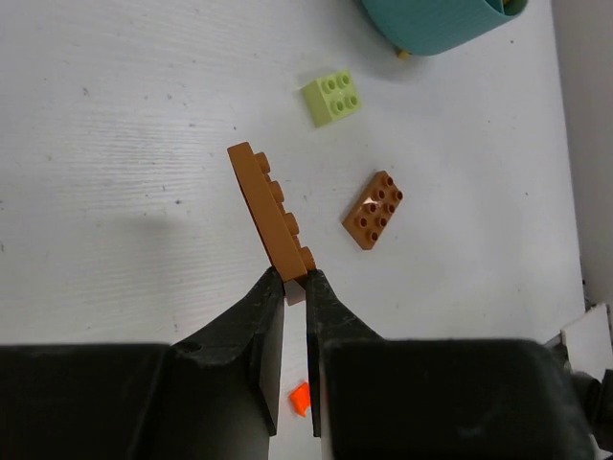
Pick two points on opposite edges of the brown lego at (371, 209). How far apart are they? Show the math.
Real size ≈ 3.1 cm
Endpoints: (358, 200), (388, 220)
Size in pixels = sqrt((388 - 358)^2 + (220 - 200)^2) = 36 px
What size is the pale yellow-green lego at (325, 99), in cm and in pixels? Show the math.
Real size ≈ 3.9 cm
Endpoints: (308, 106), (354, 88)
Size in pixels = sqrt((354 - 308)^2 + (106 - 88)^2) = 49 px
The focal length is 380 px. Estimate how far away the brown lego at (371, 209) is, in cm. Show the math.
Depth = focal length * real size / size in pixels = 380 * 3.1 / 36 = 32.7 cm
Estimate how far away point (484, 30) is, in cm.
30.4
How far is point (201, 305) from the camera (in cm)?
22.5
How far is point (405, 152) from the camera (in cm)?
35.1
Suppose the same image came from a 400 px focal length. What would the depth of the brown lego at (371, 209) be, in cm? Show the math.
Depth = focal length * real size / size in pixels = 400 * 3.1 / 36 = 34.4 cm
